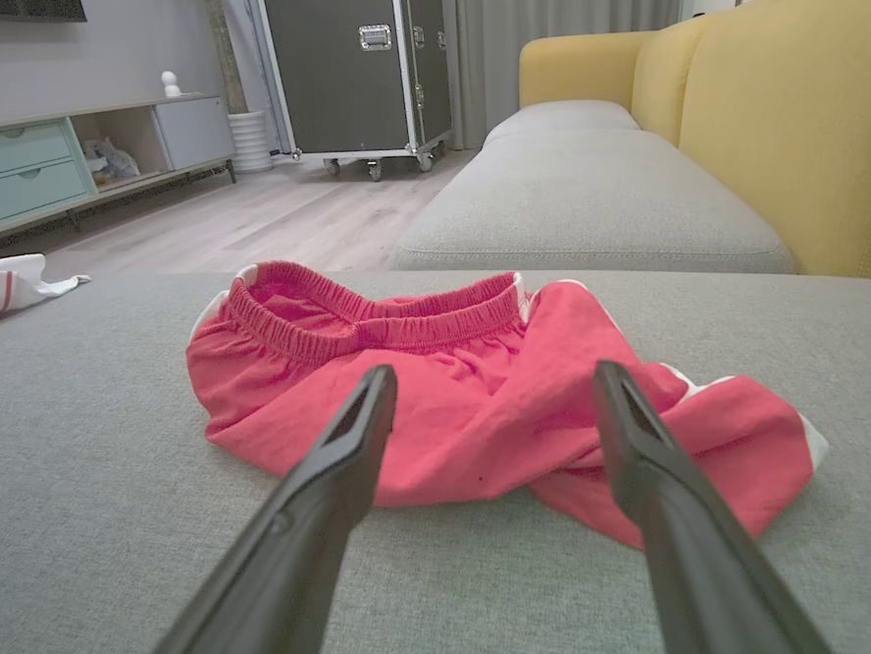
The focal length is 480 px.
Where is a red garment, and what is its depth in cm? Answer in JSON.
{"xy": [492, 351], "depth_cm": 26.8}
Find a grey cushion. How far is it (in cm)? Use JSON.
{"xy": [57, 505], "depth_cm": 22.7}
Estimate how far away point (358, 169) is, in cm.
302.2
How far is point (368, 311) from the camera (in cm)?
28.1
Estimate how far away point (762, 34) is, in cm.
84.0
